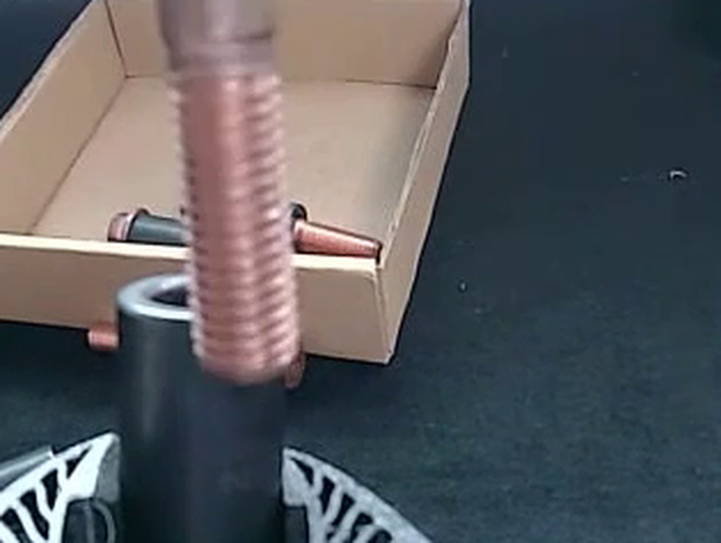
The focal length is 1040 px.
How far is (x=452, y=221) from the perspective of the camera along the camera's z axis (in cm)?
36.7

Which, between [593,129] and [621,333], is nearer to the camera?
[621,333]

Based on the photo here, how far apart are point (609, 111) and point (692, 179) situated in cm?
4.8

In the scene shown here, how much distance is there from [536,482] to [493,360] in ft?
0.147

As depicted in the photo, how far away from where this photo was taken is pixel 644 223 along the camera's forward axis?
353 mm

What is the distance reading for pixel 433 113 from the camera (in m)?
0.361

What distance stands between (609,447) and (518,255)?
8.1cm

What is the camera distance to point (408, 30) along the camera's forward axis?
41.5cm

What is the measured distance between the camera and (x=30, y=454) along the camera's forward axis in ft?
1.005

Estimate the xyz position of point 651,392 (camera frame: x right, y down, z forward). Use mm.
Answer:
(80, 34, 302)

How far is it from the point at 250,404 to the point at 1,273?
25.5cm

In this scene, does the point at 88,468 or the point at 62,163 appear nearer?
the point at 88,468

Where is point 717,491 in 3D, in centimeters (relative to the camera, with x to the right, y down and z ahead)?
(8.9, 5.6, 27.7)

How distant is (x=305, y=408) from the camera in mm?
314

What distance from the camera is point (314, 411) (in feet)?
1.026

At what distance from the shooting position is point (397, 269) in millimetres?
323

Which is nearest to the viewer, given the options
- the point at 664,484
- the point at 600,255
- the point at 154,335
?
the point at 154,335

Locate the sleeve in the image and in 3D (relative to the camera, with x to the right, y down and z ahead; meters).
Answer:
(197, 507), at (-0.018, 0.027, 0.117)
